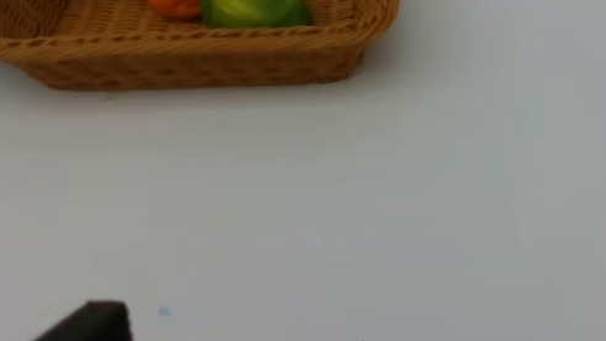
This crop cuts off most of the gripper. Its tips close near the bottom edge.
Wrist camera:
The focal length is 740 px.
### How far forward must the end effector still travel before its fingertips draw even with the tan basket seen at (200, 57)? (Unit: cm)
38.5 cm forward.

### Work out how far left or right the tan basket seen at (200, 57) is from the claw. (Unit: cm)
My estimate is 12.5 cm left.

